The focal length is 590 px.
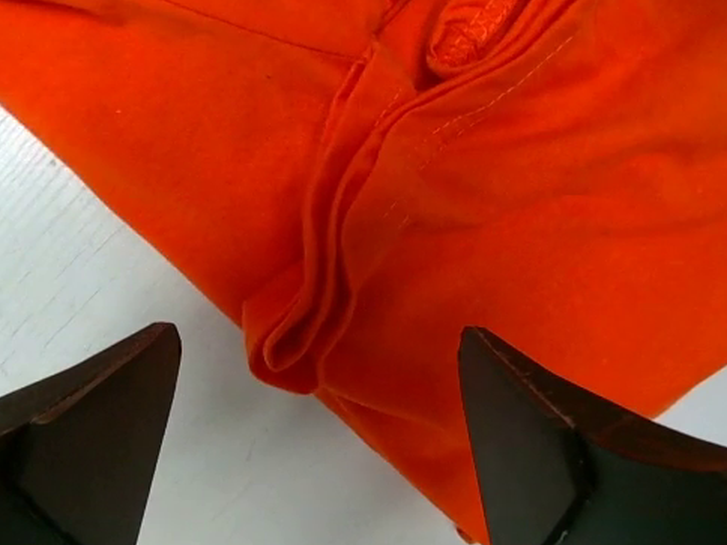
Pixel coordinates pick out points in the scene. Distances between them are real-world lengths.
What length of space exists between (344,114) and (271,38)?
0.033 meters

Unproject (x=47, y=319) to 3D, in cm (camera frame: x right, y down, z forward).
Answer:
(-11.1, 1.6, 20.1)

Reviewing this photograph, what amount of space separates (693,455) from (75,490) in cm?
8.8

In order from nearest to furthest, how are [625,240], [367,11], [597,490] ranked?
[597,490] < [367,11] < [625,240]

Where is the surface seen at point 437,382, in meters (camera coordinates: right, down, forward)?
(0.028, 0.041, 0.223)

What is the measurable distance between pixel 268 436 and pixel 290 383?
0.033 meters

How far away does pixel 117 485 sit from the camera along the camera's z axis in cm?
10.8

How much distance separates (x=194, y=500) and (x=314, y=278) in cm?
10.7

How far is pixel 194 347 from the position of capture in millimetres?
213

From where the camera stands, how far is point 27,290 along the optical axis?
19.8 centimetres

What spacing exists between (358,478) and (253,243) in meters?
0.106

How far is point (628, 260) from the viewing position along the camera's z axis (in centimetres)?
22.4

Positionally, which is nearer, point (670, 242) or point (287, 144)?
point (287, 144)

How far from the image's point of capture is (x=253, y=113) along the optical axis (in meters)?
0.190

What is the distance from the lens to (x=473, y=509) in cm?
23.8

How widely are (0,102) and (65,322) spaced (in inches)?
2.97

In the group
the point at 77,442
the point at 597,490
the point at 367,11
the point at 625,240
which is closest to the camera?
the point at 597,490

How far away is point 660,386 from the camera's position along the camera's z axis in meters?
0.238

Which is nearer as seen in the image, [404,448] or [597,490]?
[597,490]

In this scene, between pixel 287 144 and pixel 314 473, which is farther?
pixel 314 473

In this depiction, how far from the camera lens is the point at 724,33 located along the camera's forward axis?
215 millimetres

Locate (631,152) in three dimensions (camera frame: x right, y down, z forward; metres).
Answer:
(0.097, -0.043, 0.216)

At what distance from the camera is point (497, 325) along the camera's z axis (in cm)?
22.3
